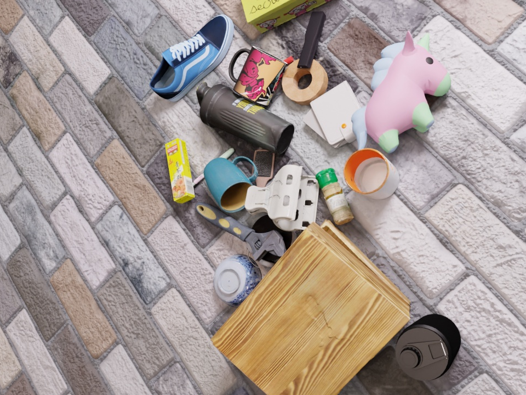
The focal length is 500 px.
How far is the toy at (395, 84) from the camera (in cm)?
93.2
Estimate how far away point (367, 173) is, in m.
0.894
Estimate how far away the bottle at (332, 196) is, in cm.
99.4
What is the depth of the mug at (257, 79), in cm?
106.6
